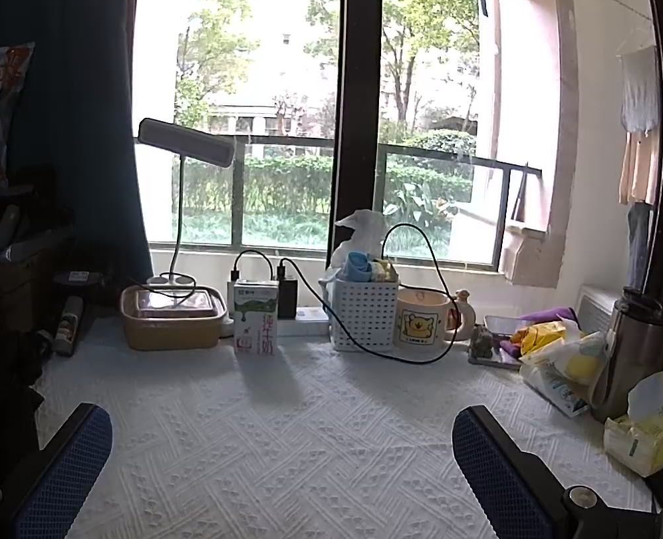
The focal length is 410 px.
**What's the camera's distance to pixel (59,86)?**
56.3 cm

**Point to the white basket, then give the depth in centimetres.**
(363,315), 61.8 cm

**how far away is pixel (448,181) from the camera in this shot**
221.1 cm

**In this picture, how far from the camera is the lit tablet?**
I don't see a lit tablet.

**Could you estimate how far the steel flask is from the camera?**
39.7 cm

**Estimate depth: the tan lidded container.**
55.3 cm

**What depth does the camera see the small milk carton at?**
58.9 cm

